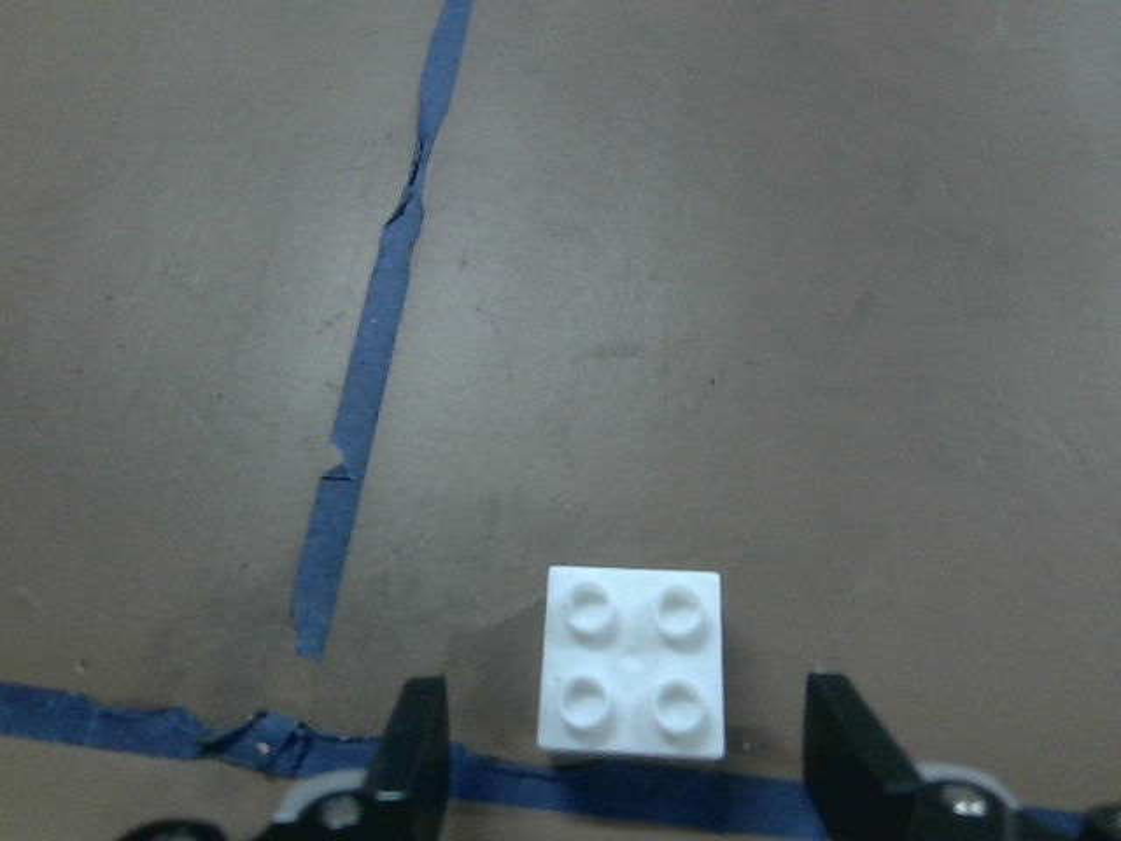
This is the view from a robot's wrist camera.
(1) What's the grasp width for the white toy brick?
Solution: About 3.1 centimetres
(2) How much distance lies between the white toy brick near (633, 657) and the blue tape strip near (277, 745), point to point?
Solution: About 7.6 centimetres
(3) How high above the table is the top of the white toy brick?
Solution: About 2.4 centimetres
